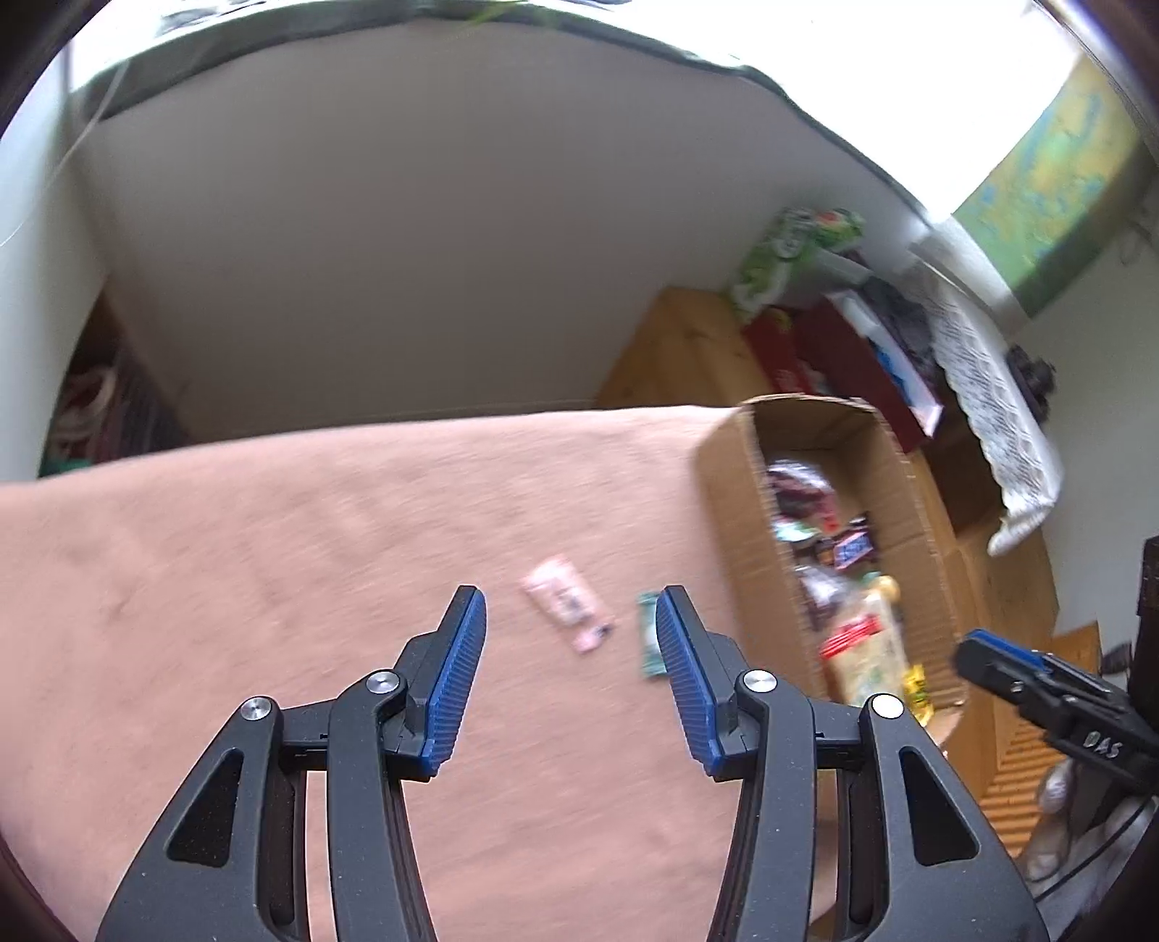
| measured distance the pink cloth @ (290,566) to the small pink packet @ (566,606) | 144 millimeters |
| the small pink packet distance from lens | 225 millimeters |
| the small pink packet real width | 26 millimeters |
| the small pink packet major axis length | 53 millimeters |
